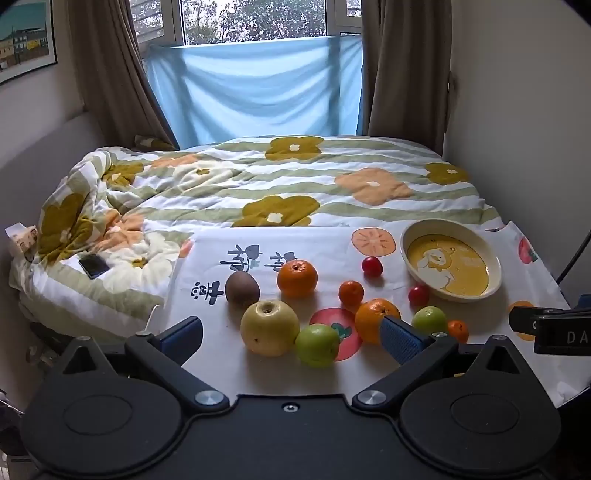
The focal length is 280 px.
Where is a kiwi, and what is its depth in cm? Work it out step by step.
Location: (243, 292)
Endpoints: (226, 298), (256, 281)
Apparent size = √((256 − 226)² + (298 − 281)²) = 34 px
True size ≈ 4.9 cm
Distance = focal length × true size / apparent size = 280 × 4.9 / 34 = 40.4 cm
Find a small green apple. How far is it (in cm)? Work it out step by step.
Location: (317, 342)
Endpoints: (295, 345), (339, 345)
Apparent size = 339 − 295 = 44 px
True size ≈ 5.1 cm
Distance = focal length × true size / apparent size = 280 × 5.1 / 44 = 32.5 cm
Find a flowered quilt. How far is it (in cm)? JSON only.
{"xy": [134, 209], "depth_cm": 98.5}
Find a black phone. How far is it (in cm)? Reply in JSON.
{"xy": [91, 262], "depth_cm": 75.6}
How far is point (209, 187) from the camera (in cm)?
104.5
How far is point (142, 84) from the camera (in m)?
1.235
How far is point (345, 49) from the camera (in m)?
1.257
